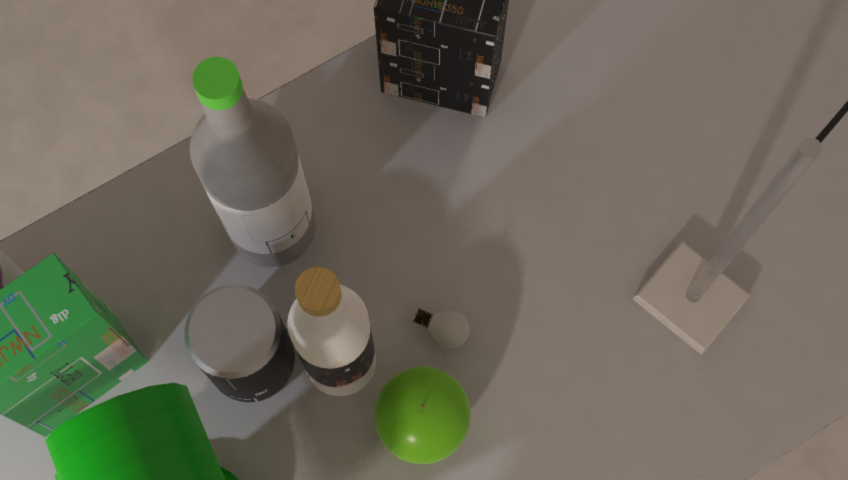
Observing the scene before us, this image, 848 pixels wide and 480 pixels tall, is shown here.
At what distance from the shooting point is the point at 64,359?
90.1cm

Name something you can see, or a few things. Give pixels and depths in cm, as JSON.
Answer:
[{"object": "can", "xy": [240, 342], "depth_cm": 92.4}, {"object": "box", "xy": [58, 347], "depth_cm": 87.5}]

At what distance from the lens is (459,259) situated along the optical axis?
3.472ft

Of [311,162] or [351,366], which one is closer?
[351,366]

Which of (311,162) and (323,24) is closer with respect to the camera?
(311,162)

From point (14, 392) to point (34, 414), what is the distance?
6.9 cm

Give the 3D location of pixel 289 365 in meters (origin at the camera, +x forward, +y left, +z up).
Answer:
(1.001, 0.110, -0.103)

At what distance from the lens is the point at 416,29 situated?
97.1cm

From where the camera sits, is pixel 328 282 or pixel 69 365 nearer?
pixel 328 282

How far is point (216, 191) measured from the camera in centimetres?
88.6

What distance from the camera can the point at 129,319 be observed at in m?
1.043

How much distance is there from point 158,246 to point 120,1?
37.94 inches

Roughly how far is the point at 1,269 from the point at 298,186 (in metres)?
0.237

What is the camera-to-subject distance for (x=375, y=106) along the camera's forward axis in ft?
3.616

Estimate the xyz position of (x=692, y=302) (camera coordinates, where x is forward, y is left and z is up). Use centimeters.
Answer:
(103.0, -22.7, -5.3)

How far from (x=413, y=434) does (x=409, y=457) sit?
0.081ft

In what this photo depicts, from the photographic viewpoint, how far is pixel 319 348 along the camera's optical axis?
0.877m

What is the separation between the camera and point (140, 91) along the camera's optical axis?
6.125 ft
